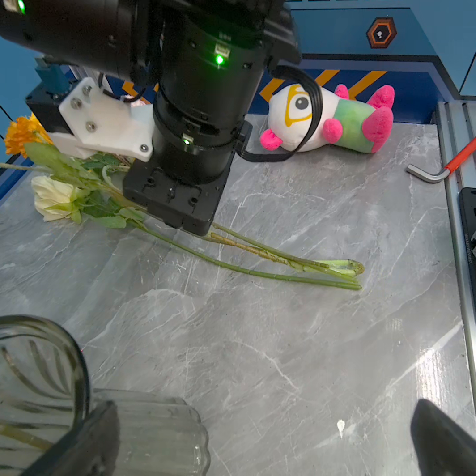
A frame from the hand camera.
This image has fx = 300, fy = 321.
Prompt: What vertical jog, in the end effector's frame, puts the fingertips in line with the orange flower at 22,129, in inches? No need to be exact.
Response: up by 2in

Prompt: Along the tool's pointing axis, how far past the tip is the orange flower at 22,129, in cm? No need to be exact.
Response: 22cm

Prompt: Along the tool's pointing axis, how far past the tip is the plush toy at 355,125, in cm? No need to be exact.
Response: 41cm

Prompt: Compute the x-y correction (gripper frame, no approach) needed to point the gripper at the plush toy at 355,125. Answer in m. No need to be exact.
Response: right by 0.14m, then up by 0.04m

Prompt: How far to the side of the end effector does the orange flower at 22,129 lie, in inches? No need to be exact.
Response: left by 8in

